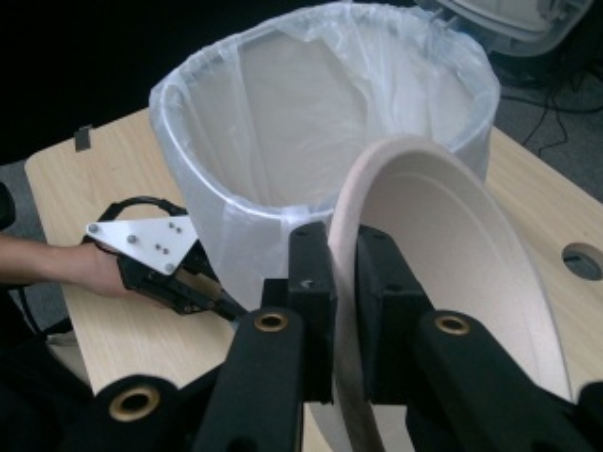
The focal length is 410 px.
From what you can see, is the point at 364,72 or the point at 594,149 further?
the point at 594,149

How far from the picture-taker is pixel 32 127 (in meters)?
1.206

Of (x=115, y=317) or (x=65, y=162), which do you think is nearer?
(x=115, y=317)

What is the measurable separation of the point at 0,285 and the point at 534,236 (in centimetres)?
58.7

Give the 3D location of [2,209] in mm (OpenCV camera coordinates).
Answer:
(-362, -19, 487)

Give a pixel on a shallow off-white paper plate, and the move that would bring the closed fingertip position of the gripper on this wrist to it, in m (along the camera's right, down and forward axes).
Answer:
[451, 274], offset (0.064, 0.016, 0.084)

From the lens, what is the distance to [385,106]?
0.346 m

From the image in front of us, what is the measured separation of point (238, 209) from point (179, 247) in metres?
0.136

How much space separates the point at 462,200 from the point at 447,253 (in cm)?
2.6

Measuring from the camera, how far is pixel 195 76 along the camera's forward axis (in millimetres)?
291

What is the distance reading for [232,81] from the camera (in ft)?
1.031

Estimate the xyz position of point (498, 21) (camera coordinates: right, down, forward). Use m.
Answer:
(0.123, -0.128, 0.257)

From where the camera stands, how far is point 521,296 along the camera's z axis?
0.626 ft

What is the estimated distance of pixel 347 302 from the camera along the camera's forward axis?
91 millimetres

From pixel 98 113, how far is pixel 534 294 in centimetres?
138.7

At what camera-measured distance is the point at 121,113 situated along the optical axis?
1333 millimetres

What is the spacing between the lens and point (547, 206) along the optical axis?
1.656 feet

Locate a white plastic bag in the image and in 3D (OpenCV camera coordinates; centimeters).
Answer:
(311, 104), at (1.0, -11.6, 39.2)

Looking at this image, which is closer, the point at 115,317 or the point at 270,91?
the point at 270,91
